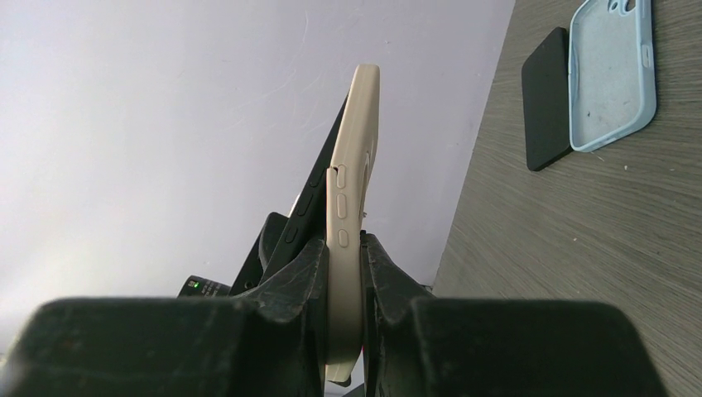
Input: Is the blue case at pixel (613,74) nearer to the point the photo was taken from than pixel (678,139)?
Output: Nope
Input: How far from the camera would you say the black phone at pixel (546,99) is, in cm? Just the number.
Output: 37.6
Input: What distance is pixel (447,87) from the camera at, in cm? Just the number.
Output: 61.3
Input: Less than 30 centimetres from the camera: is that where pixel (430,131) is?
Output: Nope
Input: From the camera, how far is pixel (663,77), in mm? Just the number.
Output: 256
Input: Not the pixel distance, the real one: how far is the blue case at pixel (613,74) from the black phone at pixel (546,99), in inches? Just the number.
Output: 3.1
